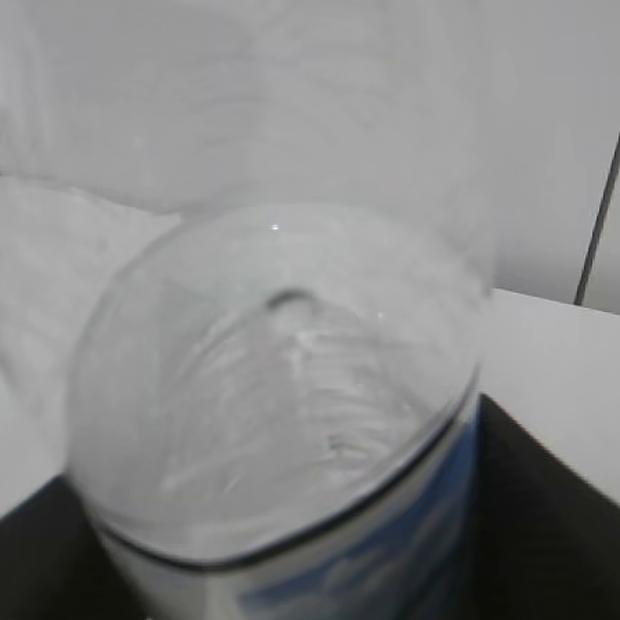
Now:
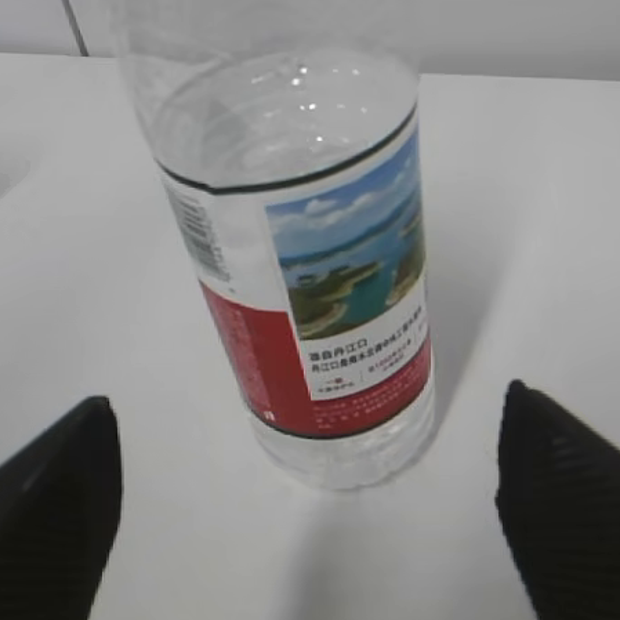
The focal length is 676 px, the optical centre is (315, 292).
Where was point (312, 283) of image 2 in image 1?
out of view
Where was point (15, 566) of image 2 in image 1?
on the gripper
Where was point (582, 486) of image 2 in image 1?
on the gripper
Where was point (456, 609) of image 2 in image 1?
out of view
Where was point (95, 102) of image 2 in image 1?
out of view
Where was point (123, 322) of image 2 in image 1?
out of view
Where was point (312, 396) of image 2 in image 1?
out of view
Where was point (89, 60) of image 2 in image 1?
out of view
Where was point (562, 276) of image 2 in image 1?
hidden
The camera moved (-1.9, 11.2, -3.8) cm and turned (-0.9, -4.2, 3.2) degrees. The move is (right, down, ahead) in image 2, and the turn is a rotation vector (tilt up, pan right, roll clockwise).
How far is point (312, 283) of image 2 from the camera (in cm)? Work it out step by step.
In image 1: out of view, so can't triangulate
Depth ≈ 15.6 cm
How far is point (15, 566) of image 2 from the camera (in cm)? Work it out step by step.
In image 1: it moves with the camera, so can't triangulate
Depth ≈ 8.1 cm
